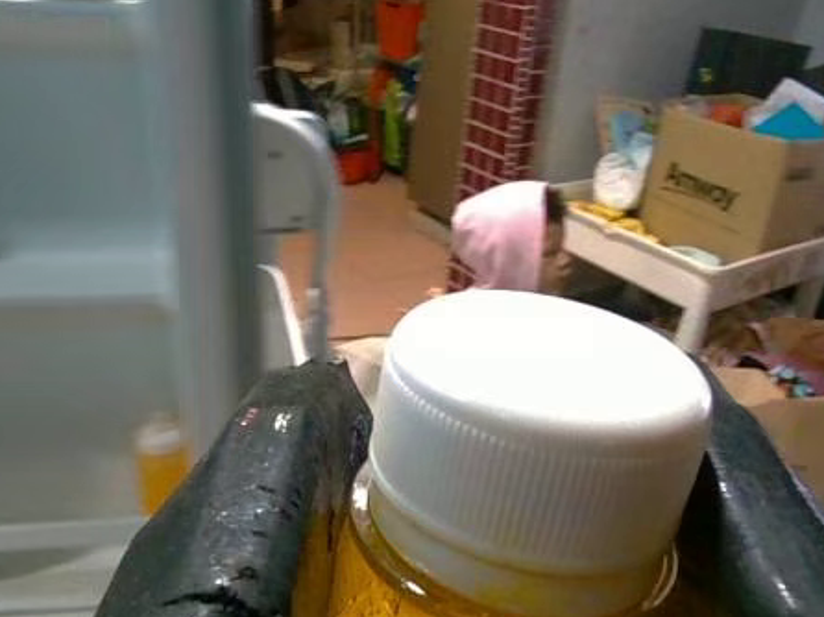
From the camera's view, does putting your hand on the right side of the orange juice bottle @ column 163, row 459 and pushing move the orange juice bottle @ column 163, row 459 toward the white cap @ column 540, row 438? No
From the camera's view, does putting your hand on the left side of the white cap @ column 540, row 438 and pushing move the white cap @ column 540, row 438 toward the orange juice bottle @ column 163, row 459? No
